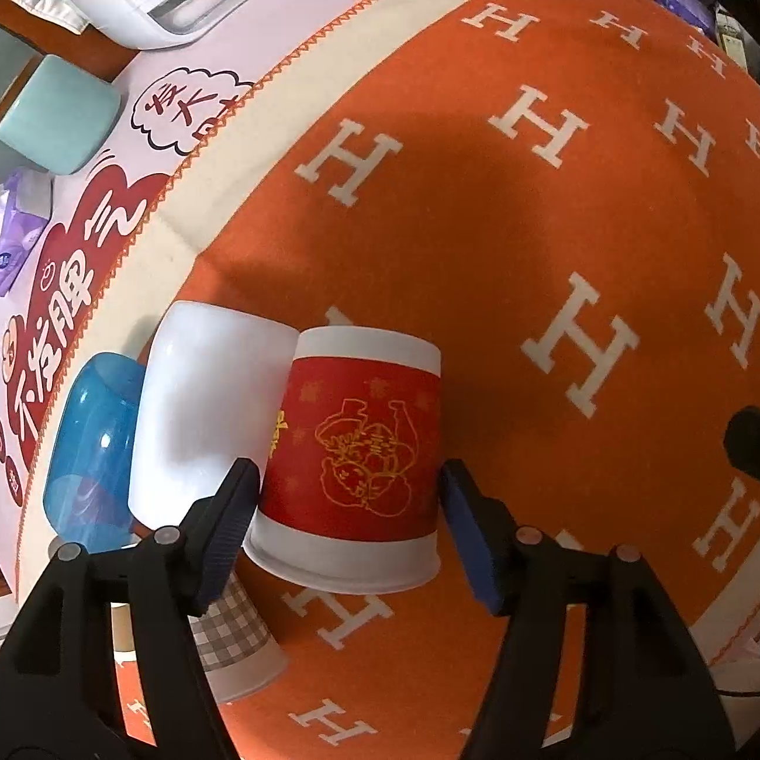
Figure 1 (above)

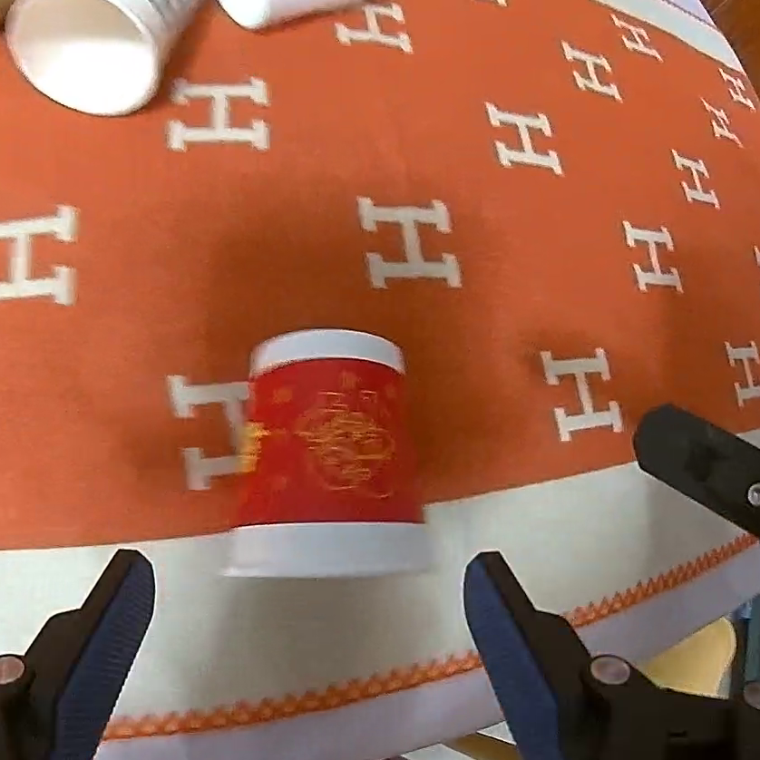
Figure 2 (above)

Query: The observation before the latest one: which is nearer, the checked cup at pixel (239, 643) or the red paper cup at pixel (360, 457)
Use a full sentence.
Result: Comparing the checked cup at pixel (239, 643) with the red paper cup at pixel (360, 457), the nearer to the camera is the red paper cup.
